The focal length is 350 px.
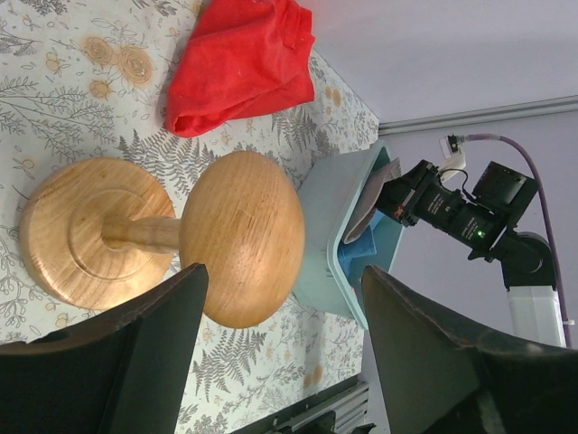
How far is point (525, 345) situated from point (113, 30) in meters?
0.453

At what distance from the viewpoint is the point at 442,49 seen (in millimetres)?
678

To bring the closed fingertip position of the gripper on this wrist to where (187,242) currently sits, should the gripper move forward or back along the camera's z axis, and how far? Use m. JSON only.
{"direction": "forward", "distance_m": 0.051}

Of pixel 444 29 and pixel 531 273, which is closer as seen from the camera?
pixel 531 273

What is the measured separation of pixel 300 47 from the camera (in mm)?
626

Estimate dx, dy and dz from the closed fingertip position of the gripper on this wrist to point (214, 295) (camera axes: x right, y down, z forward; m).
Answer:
(-0.042, 0.025, 0.060)

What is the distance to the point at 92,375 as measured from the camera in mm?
63

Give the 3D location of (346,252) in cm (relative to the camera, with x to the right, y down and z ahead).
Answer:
(8.7, 4.9, 56.0)

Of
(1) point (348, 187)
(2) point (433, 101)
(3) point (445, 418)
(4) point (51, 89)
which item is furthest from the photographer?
(2) point (433, 101)

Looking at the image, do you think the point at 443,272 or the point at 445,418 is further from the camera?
the point at 443,272

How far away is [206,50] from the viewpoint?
446 mm

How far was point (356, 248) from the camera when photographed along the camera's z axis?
22.40 inches

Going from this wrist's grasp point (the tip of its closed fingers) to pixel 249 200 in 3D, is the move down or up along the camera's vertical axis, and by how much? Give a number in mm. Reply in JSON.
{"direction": "up", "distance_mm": 32}

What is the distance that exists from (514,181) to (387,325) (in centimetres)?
45.5

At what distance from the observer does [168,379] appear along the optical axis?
10.1 cm

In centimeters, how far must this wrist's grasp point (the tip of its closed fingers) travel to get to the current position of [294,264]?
10.9

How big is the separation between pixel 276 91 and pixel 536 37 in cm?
47.7

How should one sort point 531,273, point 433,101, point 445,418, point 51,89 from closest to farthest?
point 445,418
point 51,89
point 531,273
point 433,101

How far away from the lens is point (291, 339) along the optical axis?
0.661 meters

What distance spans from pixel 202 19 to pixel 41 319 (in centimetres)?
40.4

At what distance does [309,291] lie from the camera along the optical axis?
60.3 cm

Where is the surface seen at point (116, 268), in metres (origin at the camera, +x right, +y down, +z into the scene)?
(-0.177, 0.047, 0.354)

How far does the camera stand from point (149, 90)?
0.412 metres

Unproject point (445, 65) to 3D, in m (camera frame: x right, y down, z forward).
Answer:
(0.324, -0.328, 0.731)

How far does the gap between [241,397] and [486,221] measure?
1.477 feet

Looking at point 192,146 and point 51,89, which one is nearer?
point 51,89

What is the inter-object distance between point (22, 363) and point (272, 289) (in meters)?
0.193
